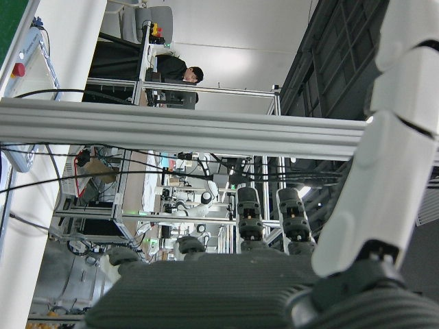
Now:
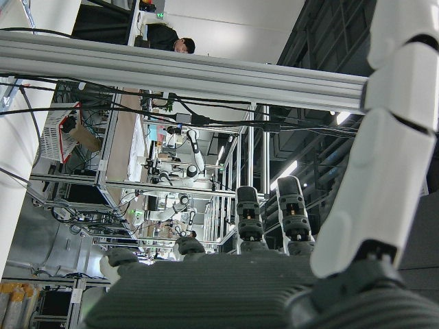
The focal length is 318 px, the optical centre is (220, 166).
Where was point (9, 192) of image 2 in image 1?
[32, 242]
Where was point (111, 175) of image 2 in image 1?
[127, 207]
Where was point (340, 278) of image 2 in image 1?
on the gripper
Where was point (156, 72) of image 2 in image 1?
[188, 134]
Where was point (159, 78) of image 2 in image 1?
[192, 140]
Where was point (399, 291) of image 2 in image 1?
on the gripper
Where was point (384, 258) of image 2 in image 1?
on the gripper
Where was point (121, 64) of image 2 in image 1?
[152, 128]
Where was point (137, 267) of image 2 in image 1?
on the gripper
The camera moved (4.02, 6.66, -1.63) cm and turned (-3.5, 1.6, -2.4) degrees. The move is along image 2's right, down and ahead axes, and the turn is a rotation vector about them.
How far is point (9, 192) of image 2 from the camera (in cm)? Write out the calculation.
Match in image 1: (32, 242)
Lens distortion: small
With the camera's turn undone = (32, 242) rotated by (3.5, -1.6, 2.4) degrees = (20, 215)
Parallax in y = 215 - 192 = 23 px
Pixels from centre = 215 - 166 = 49 px
Depth = (focal length · move down - pixels from centre · move ahead) / parallax = (318 · 6.66 - 49 · (-1.63)) / 23 = (2117.88 - (-79.87)) / 23 = 2197.75 / 23 = 95.6 cm
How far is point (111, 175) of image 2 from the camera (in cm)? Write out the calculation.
Match in image 1: (127, 207)
Lens distortion: small
With the camera's turn undone = (127, 207) rotated by (3.5, -1.6, 2.4) degrees = (117, 184)
Parallax in y = 184 - 175 = 9 px, too small to triangulate
Depth ≈ 225.7 cm
